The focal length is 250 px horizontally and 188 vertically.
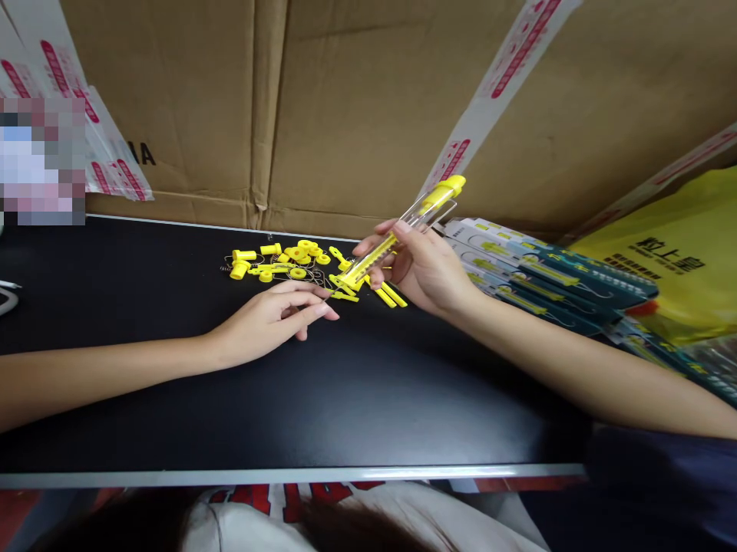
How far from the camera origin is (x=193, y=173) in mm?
292

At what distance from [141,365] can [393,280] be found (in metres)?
0.253

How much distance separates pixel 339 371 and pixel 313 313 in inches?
4.11

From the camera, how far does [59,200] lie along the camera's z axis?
0.227 meters

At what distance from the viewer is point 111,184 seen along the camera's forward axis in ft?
0.862

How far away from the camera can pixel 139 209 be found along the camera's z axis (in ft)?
1.009

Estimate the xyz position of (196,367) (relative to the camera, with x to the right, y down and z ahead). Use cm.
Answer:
(-12.9, 9.4, 16.0)

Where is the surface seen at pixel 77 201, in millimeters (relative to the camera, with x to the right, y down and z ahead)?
(-393, -141, 245)

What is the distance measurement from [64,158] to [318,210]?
1.186 feet

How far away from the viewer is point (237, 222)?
37.2cm

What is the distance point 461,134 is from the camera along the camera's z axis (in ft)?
1.196

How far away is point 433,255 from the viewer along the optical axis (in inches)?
9.65

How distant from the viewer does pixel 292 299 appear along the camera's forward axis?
0.223m

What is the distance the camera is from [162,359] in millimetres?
146

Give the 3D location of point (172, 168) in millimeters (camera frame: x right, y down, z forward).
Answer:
(-255, -193, 276)

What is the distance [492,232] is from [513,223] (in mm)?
126

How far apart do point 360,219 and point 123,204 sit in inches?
14.94
